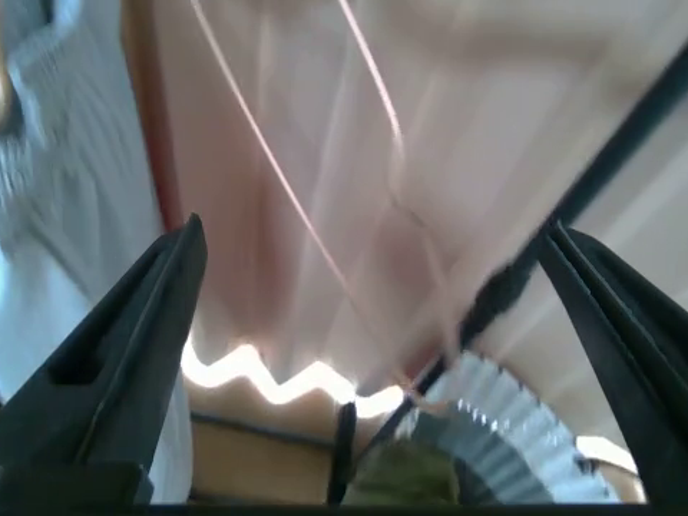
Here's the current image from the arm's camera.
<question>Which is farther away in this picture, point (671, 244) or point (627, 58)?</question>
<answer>Point (671, 244) is the more distant one.</answer>
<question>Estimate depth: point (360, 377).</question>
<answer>42.5 in from the camera.</answer>
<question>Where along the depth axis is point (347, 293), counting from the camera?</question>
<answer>It's 31.9 in away.</answer>
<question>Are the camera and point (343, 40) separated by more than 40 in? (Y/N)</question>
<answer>N</answer>
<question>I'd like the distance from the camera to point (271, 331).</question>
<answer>Roughly 38.2 in from the viewpoint.</answer>
